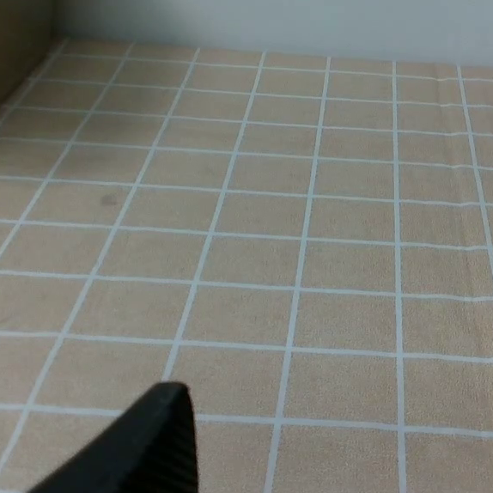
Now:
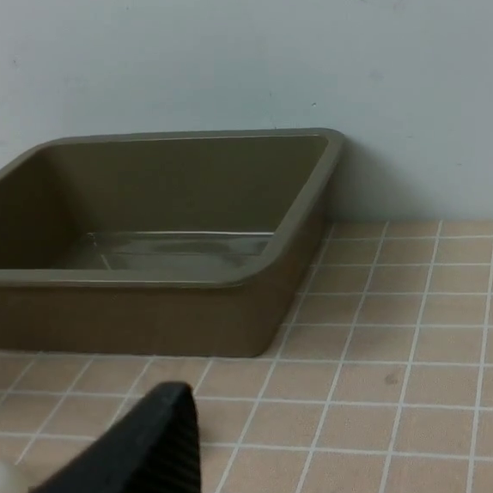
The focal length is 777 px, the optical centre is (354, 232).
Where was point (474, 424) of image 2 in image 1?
[204, 249]
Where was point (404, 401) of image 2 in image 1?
[122, 223]
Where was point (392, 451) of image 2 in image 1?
[95, 275]
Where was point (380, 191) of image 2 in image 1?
[127, 4]
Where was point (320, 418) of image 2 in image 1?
[7, 238]
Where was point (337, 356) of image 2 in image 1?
[44, 174]
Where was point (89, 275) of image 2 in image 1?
out of view
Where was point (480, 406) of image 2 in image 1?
[215, 231]
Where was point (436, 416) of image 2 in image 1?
[159, 239]
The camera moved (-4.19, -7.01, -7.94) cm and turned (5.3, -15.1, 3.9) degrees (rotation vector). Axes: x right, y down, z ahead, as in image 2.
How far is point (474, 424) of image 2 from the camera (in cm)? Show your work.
In image 1: (204, 249)
Lens distortion: small
Corrected for the turn = (204, 249) rotated by (-5.3, 15.1, -3.9) degrees = (414, 324)
Parallax in y = 324 - 424 = -100 px
Pixels from centre = 324 - 232 = 92 px
Depth = (focal length * move down - pixels from centre * move ahead) / parallax = (777 * (-7.01) - 92 * (-7.94)) / (-100) = (-5446.77 - (-730.48)) / (-100) = -4716.29 / (-100) = 47.2 cm
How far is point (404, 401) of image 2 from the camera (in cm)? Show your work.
In image 1: (122, 223)
Lens distortion: small
Corrected for the turn = (122, 223) rotated by (-5.3, 15.1, -3.9) degrees = (335, 303)
Parallax in y = 303 - 401 = -98 px
Pixels from centre = 303 - 232 = 71 px
Depth = (focal length * move down - pixels from centre * move ahead) / parallax = (777 * (-7.01) - 71 * (-7.94)) / (-98) = (-5446.77 - (-563.74)) / (-98) = -4883.03 / (-98) = 49.8 cm
